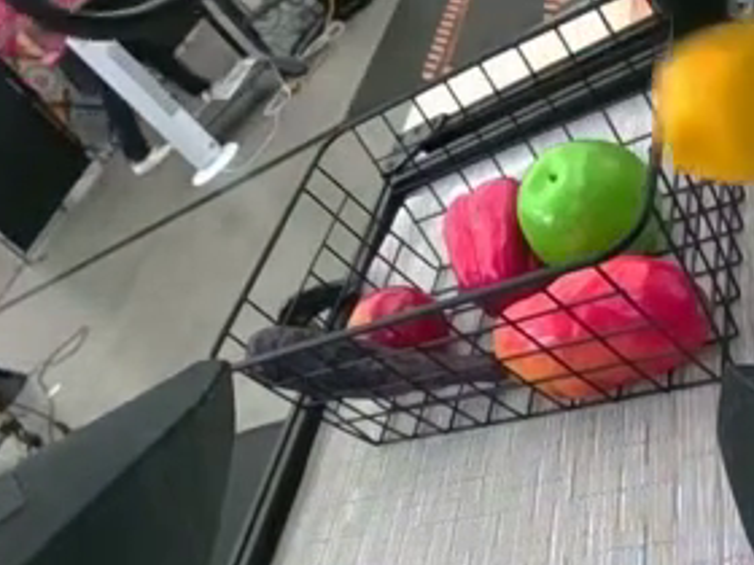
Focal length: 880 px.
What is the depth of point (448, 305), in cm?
44.8
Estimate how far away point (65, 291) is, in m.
4.352
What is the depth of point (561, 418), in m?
0.468
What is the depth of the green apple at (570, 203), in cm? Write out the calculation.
True size: about 6.8 cm
Edges: (518, 203), (642, 203)
Apparent size = 642 - 518 = 124 px
Depth = focal length * true size / apparent size = 880 * 6.8 / 124 = 48.3 cm
